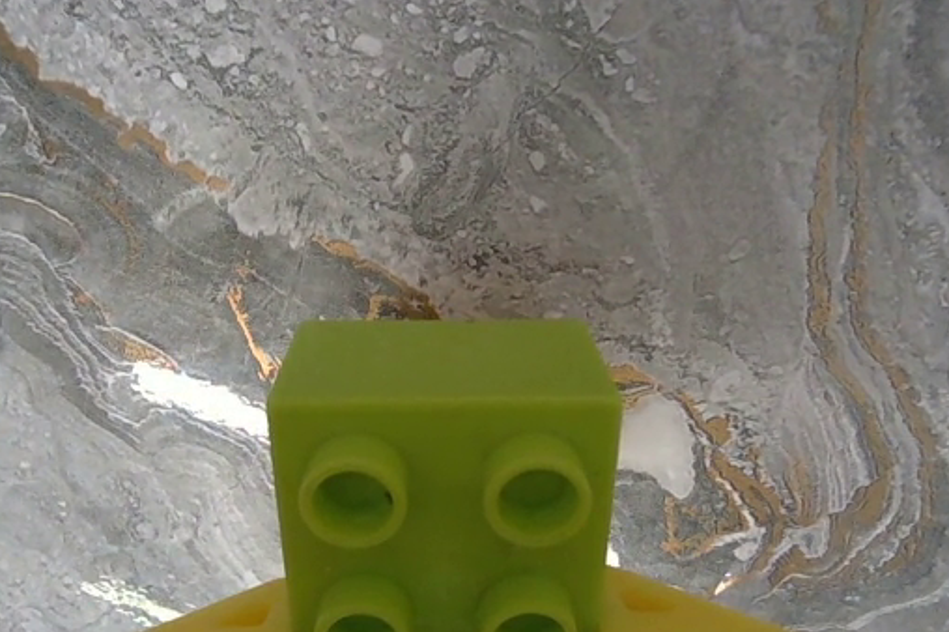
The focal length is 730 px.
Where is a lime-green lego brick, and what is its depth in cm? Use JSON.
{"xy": [445, 453], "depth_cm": 6.8}
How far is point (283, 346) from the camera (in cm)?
13.1
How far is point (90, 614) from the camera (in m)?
0.157
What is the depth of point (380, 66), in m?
0.113
